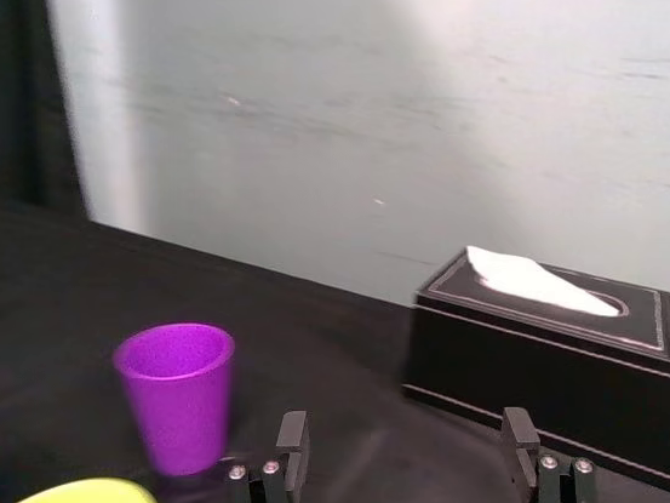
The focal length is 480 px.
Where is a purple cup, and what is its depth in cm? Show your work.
Position in the image: (178, 422)
Endpoints: (173, 324), (173, 474)
Size in the image = 474 − 324 = 150 px
Physical size ≈ 9.5 cm
Depth = focal length × physical size ÷ size in the image = 480 × 9.5 ÷ 150 = 30.4 cm
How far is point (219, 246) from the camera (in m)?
1.021
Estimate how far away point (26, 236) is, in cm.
66.6
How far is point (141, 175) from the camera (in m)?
1.059
